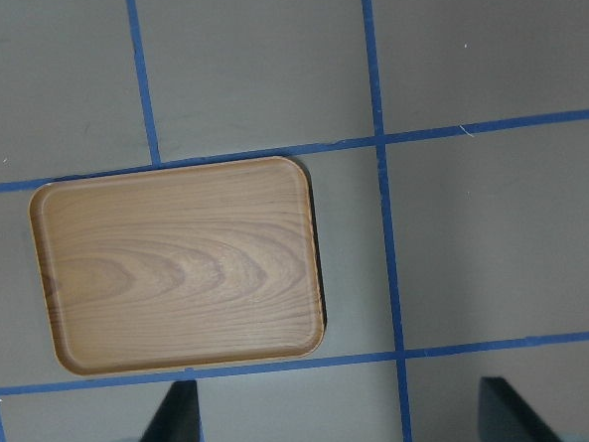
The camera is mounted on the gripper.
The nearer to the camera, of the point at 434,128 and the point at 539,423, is the point at 539,423.
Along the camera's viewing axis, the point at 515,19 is 46.8 centimetres out.
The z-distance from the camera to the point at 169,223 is 51.3 centimetres.
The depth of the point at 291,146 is 49.7 centimetres.
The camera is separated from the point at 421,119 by 48.6 centimetres.
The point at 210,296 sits 52.1 centimetres from the camera.
